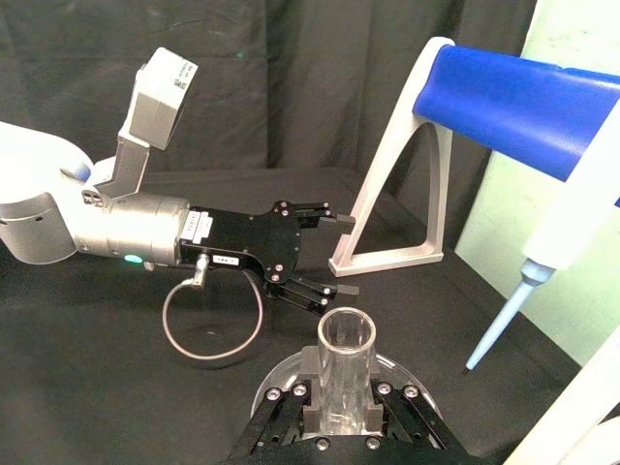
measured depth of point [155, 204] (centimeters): 30.3
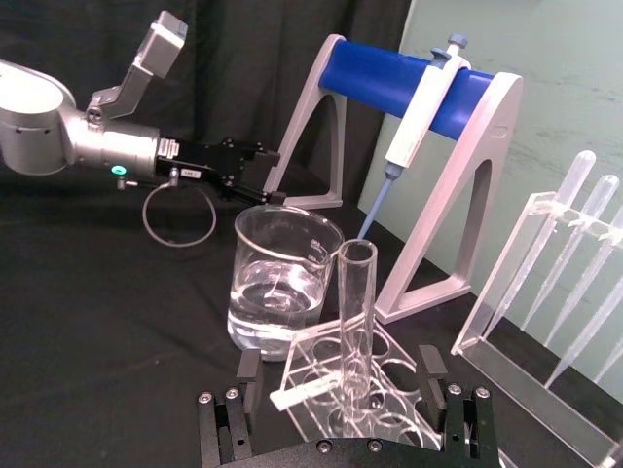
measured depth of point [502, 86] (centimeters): 35.3
